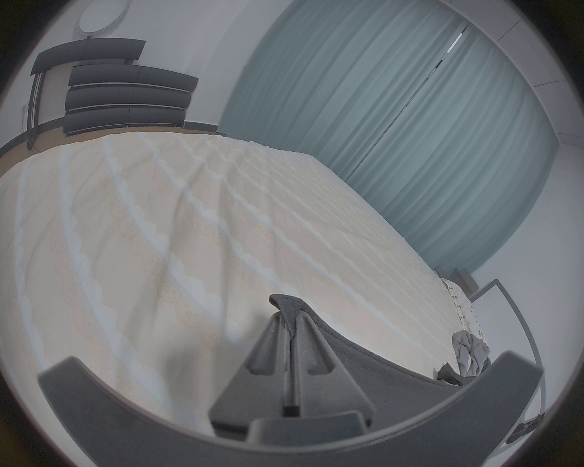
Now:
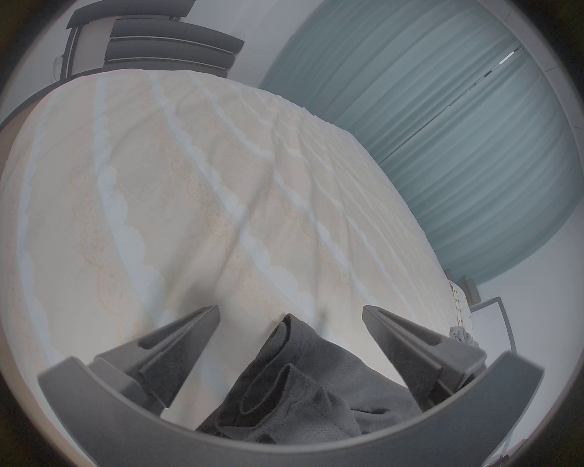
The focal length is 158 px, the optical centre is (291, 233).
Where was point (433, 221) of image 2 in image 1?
[412, 223]
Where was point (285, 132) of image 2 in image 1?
[205, 187]
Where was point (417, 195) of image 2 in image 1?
[391, 201]
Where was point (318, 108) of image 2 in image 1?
[277, 134]
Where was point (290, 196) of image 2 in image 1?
[187, 293]
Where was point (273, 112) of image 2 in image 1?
[198, 162]
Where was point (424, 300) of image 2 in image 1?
[413, 332]
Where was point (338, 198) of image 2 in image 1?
[273, 261]
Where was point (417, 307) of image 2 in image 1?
[404, 349]
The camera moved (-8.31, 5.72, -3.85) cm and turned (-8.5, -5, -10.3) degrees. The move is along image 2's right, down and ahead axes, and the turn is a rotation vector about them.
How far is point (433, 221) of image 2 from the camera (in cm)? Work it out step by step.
Same point in image 1: (412, 223)
Lens distortion: too large to triangulate
Estimated depth ≈ 112.4 cm
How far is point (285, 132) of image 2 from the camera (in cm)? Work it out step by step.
Same point in image 1: (205, 187)
Lens distortion: too large to triangulate
Estimated depth ≈ 25.1 cm
